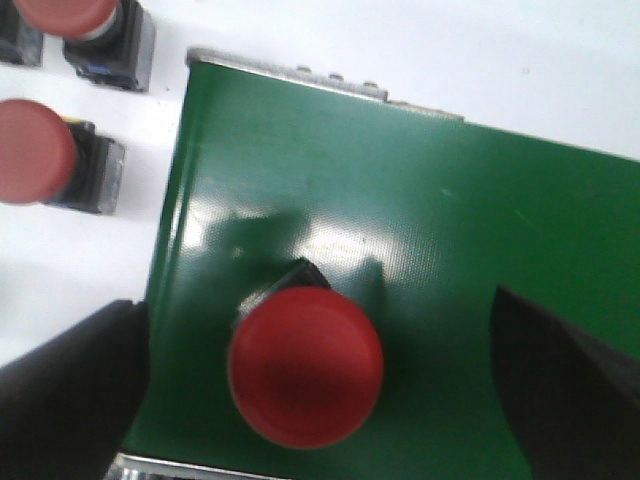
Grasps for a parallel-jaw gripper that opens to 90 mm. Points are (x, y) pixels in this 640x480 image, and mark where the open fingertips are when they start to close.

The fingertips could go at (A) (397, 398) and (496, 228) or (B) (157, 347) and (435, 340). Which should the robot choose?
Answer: B

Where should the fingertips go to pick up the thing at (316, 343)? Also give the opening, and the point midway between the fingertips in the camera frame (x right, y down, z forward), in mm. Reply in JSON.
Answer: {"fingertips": [[199, 365], [399, 319]], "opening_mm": 60, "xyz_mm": [-6, 36, 146]}

